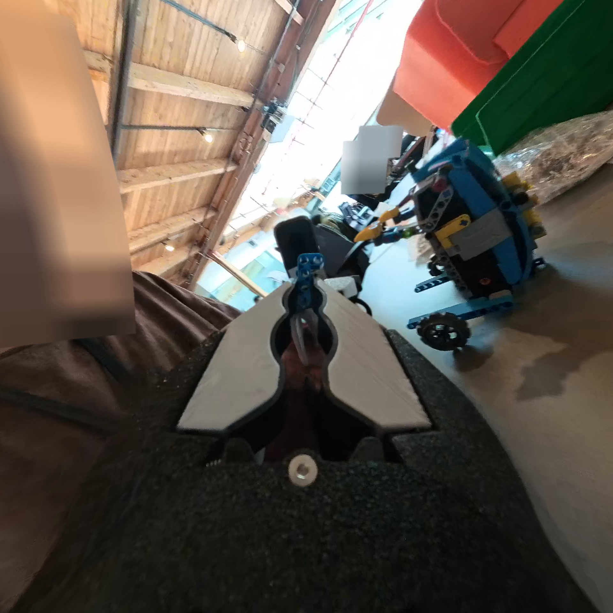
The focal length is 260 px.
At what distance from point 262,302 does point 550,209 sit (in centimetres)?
30.0

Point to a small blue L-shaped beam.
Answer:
(306, 275)

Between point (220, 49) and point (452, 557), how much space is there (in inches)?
192.77

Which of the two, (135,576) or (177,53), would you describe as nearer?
(135,576)

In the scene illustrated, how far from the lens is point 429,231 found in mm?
195

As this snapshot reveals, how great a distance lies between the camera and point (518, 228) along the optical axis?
0.588 ft

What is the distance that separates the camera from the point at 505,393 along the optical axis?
161mm

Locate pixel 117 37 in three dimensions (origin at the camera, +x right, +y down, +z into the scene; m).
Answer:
(-1.488, -2.115, 2.020)

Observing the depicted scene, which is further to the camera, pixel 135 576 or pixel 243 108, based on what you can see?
pixel 243 108

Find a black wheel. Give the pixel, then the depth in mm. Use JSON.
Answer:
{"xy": [437, 331], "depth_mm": 219}

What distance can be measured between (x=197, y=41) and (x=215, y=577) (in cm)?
452.3

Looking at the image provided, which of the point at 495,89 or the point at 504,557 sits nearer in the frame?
the point at 504,557

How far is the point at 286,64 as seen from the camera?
4208 millimetres

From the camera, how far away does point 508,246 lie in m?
0.187

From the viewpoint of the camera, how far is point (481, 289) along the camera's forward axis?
8.43 inches

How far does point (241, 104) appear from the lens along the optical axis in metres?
4.060

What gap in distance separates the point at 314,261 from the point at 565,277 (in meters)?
0.183

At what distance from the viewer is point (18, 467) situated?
205 millimetres

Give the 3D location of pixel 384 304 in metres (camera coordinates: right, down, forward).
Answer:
(0.132, -0.004, 0.433)
